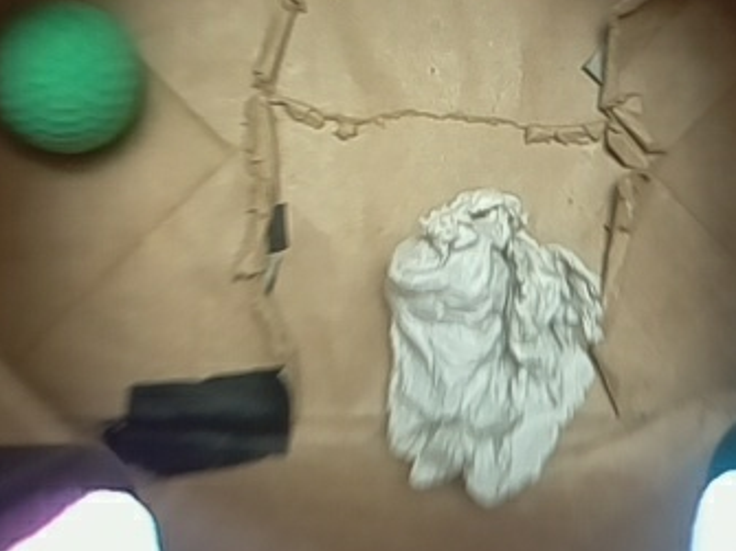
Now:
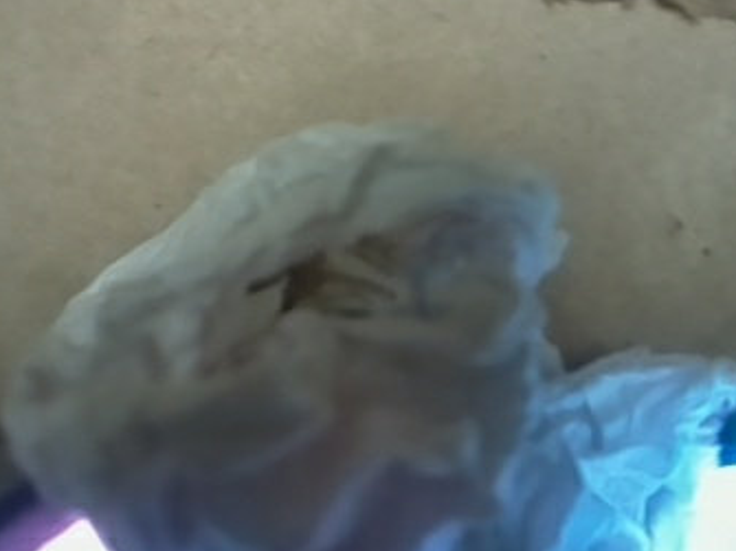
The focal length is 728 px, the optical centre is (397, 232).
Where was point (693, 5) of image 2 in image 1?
[565, 140]
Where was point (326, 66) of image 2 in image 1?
[467, 166]
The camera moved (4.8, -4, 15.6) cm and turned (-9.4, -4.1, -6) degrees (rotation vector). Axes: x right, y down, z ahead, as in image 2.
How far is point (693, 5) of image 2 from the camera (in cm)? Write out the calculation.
Same point in image 1: (565, 140)
Lens distortion: small
Without the rotation = (565, 140) rotated by (9.4, 4.1, 6) degrees = (643, 34)
Shift in x = 643 - 693 = -50 px
Pixels from centre = 643 - 397 = 246 px
Depth = (focal length * move right - pixels from centre * move ahead) / shift = (728 * 4.8 - 246 * 15.6) / (-50) = (3494.4 - 3837.6) / (-50) = -343.2 / (-50) = 6.9 cm
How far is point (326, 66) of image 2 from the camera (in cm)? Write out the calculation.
Same point in image 1: (467, 166)
Lens distortion: small
Without the rotation = (467, 166) rotated by (9.4, 4.1, 6) degrees = (536, 52)
Shift in x = 536 - 326 = 210 px
Pixels from centre = 536 - 397 = 139 px
Depth = (focal length * move right - pixels from centre * move ahead) / shift = (728 * 4.8 - 139 * 15.6) / 210 = (3494.4 - 2168.4) / 210 = 1326 / 210 = 6.3 cm
